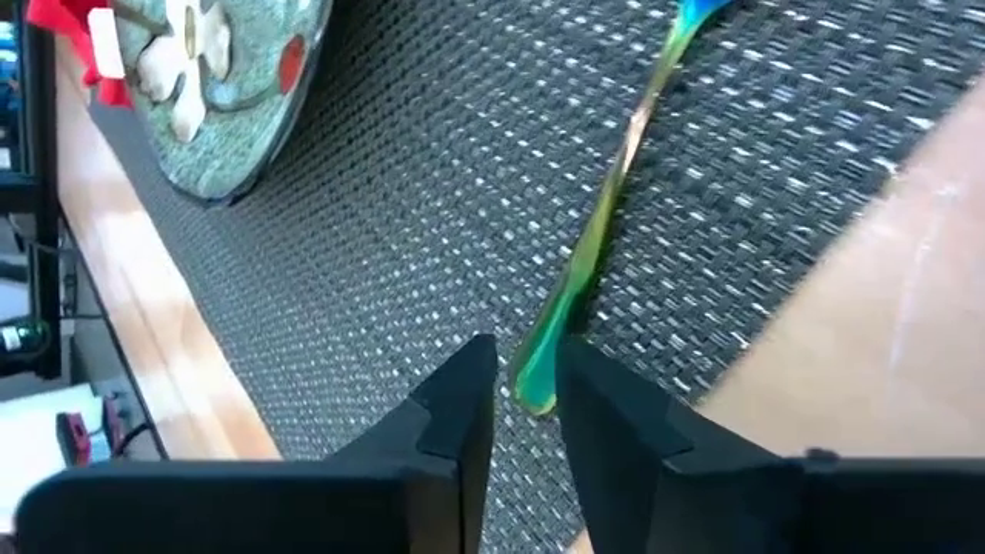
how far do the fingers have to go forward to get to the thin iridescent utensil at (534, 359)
Roughly 20 mm.
